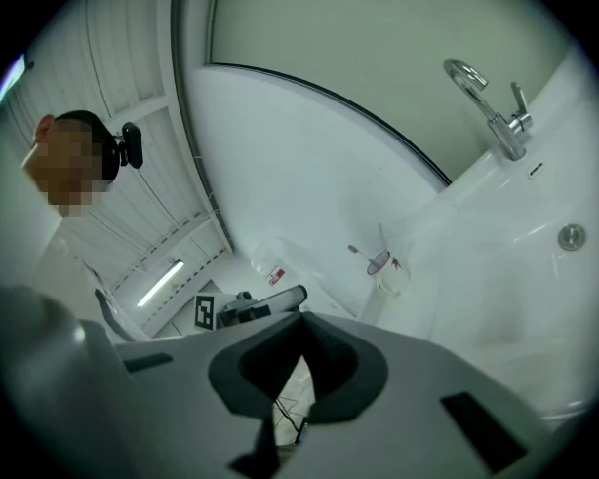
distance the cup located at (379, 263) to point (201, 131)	171 cm
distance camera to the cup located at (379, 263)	34 cm
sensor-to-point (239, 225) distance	207 cm
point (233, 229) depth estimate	253 cm
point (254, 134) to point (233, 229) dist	210 cm
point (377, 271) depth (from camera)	32 cm
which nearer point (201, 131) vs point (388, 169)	point (388, 169)
